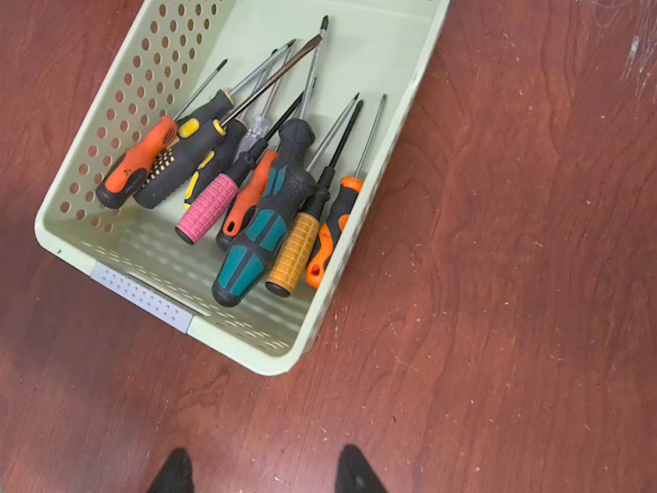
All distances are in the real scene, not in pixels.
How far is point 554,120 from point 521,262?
100 millimetres

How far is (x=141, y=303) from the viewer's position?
0.226m

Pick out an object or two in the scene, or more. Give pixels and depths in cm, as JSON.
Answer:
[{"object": "pale green perforated plastic bin", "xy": [162, 55], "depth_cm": 31.9}]

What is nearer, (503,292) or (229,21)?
(503,292)

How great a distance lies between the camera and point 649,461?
0.250 m

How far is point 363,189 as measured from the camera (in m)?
0.226

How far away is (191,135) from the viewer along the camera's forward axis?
1.078 ft

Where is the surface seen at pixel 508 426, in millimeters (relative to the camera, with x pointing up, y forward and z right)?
(-104, 261, 109)

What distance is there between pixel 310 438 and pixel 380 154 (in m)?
0.183

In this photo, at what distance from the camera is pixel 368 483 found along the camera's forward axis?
0.081 metres

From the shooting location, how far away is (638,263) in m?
0.276

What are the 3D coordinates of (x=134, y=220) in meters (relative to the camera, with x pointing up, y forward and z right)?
(0.022, 0.333, -0.177)

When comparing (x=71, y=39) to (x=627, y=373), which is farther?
(x=71, y=39)

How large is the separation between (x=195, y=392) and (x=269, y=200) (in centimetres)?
14.9

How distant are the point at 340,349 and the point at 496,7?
0.904 feet

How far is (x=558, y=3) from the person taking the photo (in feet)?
1.065

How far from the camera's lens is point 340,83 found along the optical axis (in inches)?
13.22

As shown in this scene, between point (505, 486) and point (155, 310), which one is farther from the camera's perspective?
point (505, 486)
